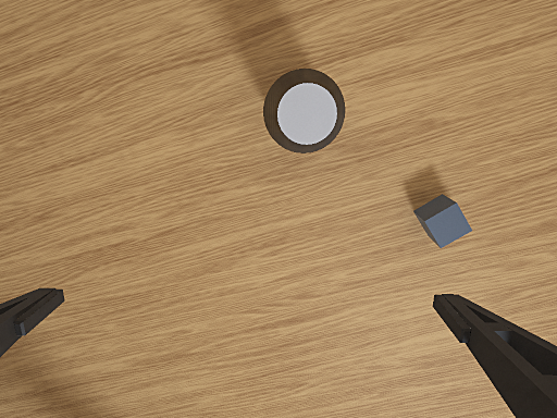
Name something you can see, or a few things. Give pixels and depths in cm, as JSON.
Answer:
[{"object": "bottle", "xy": [304, 110], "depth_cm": 17.7}, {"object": "block", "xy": [443, 220], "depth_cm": 32.7}]

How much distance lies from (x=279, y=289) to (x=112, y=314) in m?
0.197

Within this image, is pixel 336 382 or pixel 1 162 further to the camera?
pixel 336 382

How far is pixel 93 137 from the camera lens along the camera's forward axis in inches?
13.79

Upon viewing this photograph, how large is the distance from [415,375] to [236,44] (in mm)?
412

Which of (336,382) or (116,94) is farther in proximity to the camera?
(336,382)

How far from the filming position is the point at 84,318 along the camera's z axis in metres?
0.412

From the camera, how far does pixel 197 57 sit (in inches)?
12.80

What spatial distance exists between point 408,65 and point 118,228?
1.092 ft

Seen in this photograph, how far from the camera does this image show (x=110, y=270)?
392mm

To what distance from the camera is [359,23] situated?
0.312 metres

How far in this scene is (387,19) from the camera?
310 millimetres

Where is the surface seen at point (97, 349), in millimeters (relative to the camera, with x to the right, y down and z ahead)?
(-219, 170, 424)

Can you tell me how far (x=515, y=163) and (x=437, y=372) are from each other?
0.825 ft

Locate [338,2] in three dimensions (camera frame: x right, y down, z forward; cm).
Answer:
(5.3, -18.1, 30.8)

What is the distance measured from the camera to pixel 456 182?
34.9 cm

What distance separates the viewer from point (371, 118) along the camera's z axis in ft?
1.098
